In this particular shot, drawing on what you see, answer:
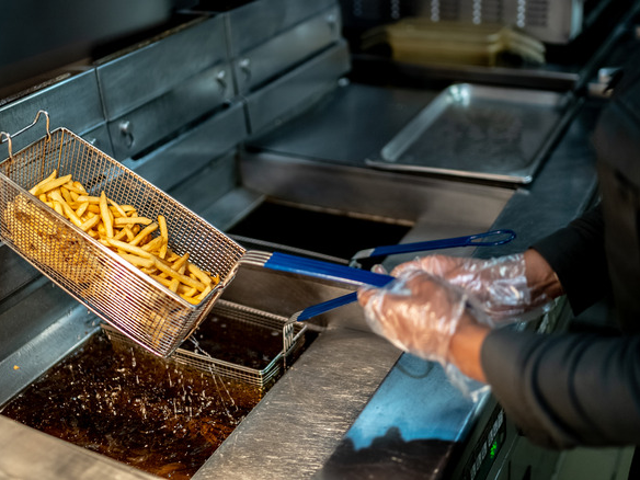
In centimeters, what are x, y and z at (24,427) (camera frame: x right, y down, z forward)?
(-51, 32, 131)

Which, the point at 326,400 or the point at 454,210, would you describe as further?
the point at 454,210

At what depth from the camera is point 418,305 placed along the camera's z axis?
1163 mm

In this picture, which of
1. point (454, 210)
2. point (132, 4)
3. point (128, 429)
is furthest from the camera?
point (454, 210)

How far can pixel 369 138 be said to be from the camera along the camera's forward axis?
2.44 meters

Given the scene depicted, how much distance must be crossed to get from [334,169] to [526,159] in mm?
550

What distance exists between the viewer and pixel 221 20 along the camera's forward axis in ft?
6.96

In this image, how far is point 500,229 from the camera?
183cm

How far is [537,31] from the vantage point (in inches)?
111

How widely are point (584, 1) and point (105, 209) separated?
83.1 inches

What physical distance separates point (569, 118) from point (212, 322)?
138 cm

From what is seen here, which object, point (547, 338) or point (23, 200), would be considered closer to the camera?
point (547, 338)

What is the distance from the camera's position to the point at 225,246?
150cm

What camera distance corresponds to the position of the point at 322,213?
2.29 m

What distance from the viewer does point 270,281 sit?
1.82 metres

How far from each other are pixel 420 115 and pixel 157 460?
60.0 inches

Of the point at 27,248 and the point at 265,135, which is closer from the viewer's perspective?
the point at 27,248

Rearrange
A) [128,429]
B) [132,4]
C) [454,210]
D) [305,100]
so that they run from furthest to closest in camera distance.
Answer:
[305,100] > [454,210] > [128,429] > [132,4]

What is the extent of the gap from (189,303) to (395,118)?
1455 millimetres

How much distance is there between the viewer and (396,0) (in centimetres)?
299

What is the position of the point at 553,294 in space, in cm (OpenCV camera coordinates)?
(43, 10, 143)

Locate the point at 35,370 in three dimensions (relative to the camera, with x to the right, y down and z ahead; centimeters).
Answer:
(-61, 28, 162)

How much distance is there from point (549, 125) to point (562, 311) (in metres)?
0.78
